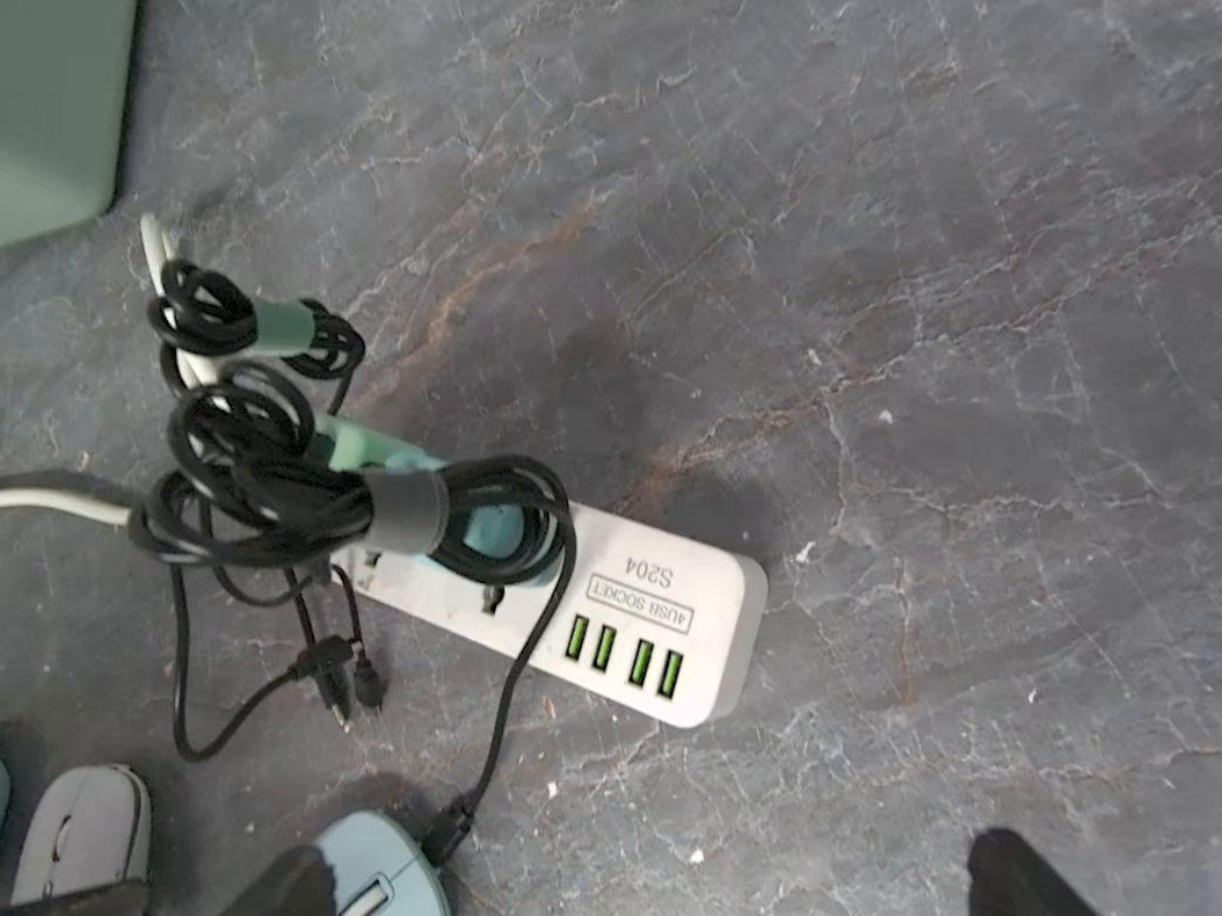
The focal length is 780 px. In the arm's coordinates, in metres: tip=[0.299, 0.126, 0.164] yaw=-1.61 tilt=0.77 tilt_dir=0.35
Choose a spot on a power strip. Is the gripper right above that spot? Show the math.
Power strip: at (649, 639)
Where the gripper would land: (823, 768)
Offset right in the picture ≈ -0.045 m
Offset up in the picture ≈ 0.035 m
Picture right, in the arm's axes = (cos(yaw), sin(yaw)) = (cos(-1.61), sin(-1.61)) = (-0.039, -0.999)
Picture up, in the arm's axes = (-sin(yaw), cos(yaw)) = (0.999, -0.039)
Move = offset right × picture right + offset up × picture up = -0.045 × (-0.039, -0.999) + 0.035 × (0.999, -0.039) = (0.037, 0.044) m
Target = tip + move = (0.299, 0.126) + (0.037, 0.044) = (0.336, 0.170) m
Length of the move = √(0.037² + 0.044²) = 0.057 m
Lined up (within 0.02 m)? 0.057 ≥ 0.02, so no
